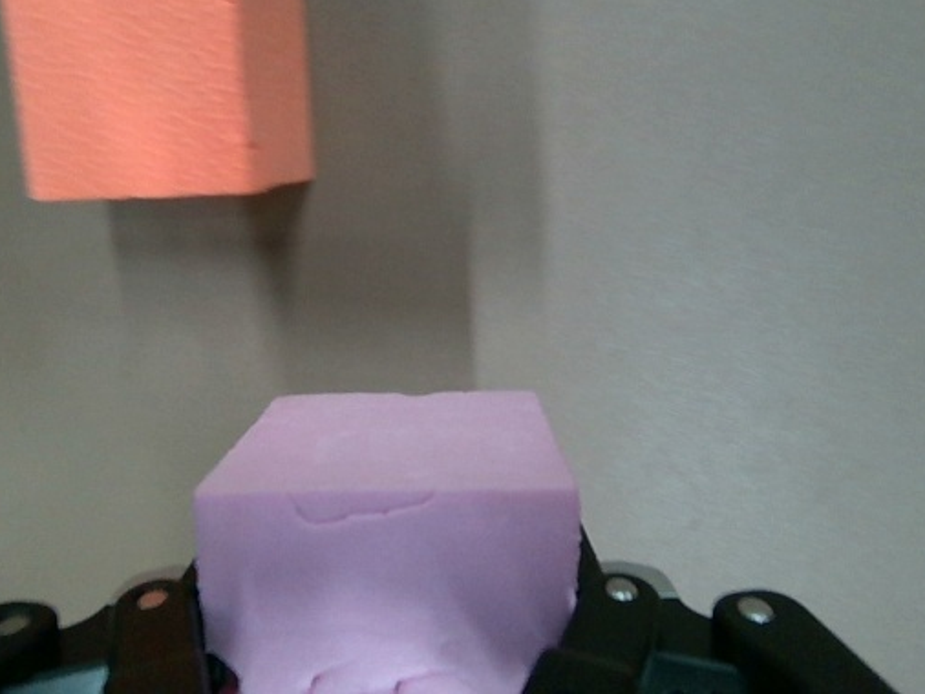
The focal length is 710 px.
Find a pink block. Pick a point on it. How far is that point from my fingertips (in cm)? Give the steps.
Where the fingertips would meet: at (405, 516), depth ≈ 16.4 cm
Pink block: at (388, 539), depth ≈ 10.6 cm
Ahead = object depth - fingertip depth = 10.6 - 16.4 = -5.8 cm
Right of the fingertips ≈ 0.1 cm
Down from the fingertips ≈ -1.7 cm
Distance = sqrt(ahead^2 + right^2 + down^2) = sqrt((-5.8)^2 + 0.1^2 + (-1.7)^2) = 6.0 cm
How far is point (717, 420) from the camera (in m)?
0.24
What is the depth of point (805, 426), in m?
0.23
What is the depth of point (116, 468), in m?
0.27
